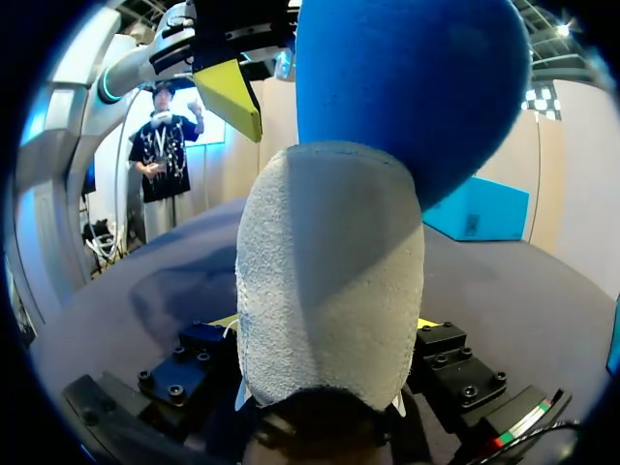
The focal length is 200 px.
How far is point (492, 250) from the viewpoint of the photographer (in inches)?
12.43

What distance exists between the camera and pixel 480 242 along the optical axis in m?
0.356

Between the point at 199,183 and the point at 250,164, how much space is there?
1.801 ft

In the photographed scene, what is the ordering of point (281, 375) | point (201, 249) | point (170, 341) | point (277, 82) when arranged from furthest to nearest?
point (277, 82), point (201, 249), point (170, 341), point (281, 375)

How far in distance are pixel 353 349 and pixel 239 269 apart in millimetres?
42

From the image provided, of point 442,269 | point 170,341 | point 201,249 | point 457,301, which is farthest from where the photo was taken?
point 201,249

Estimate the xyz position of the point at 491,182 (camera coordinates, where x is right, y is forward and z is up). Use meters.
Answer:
(0.368, 0.322, 0.122)

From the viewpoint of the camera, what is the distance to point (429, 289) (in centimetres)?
20.6

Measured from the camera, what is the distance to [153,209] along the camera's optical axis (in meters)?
1.082

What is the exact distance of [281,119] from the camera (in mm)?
1593

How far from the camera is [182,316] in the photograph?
0.472ft

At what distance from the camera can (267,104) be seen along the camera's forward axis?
5.242 ft

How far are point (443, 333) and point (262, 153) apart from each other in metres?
1.993

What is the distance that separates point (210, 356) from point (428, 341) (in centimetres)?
8.9

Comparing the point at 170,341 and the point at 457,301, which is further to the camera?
the point at 457,301

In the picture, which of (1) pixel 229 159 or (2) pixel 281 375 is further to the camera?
(1) pixel 229 159

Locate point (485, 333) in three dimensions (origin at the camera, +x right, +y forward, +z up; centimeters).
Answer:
(14.7, 12.6, -8.6)

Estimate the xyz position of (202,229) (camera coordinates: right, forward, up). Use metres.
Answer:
(-0.268, 0.396, 0.021)

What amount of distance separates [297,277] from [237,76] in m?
0.078

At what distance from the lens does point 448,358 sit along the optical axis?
61 mm

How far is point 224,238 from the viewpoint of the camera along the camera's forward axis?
34.1cm

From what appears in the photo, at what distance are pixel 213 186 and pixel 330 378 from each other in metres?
2.067
